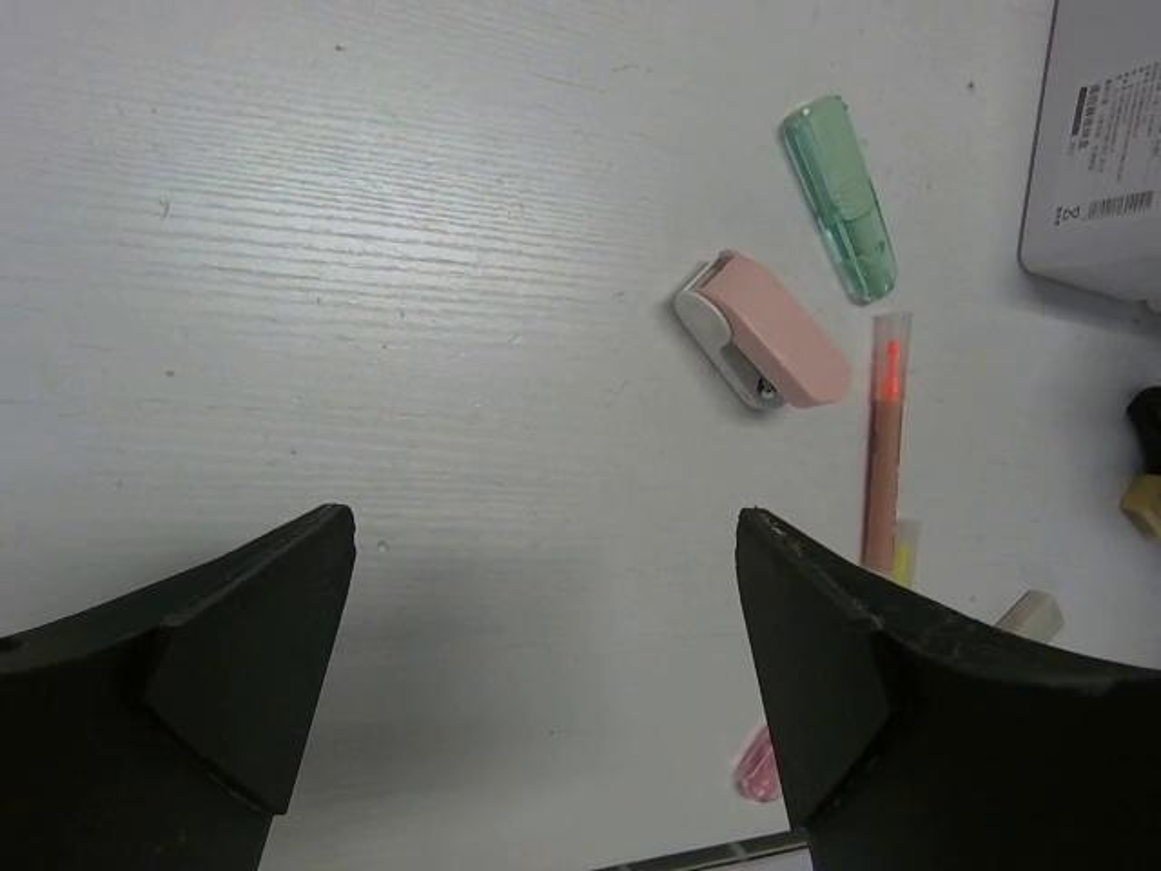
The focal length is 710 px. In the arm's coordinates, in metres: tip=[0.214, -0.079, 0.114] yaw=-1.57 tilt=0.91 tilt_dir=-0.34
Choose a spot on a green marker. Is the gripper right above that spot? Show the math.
Green marker: pixel (820, 137)
Going straight down, the gripper lands at: (433, 477)
Error right in the picture ≈ 0.151 m
Error up in the picture ≈ 0.131 m
Picture right, in the arm's axes = (cos(yaw), sin(yaw)) = (cos(-1.57), sin(-1.57)) = (0.001, -1.000)
Picture up, in the arm's axes = (-sin(yaw), cos(yaw)) = (1.000, 0.001)
Move = error right × picture right + error up × picture up = 0.151 × (0.001, -1.000) + 0.131 × (1.000, 0.001) = (0.131, -0.151) m
Goal = tip + move = (0.214, -0.079) + (0.131, -0.151) = (0.345, -0.230) m
Distance to move = √(0.131² + (-0.151)²) = 0.200 m
Lined up (within 0.02 m)? 0.200 ≥ 0.02, so no
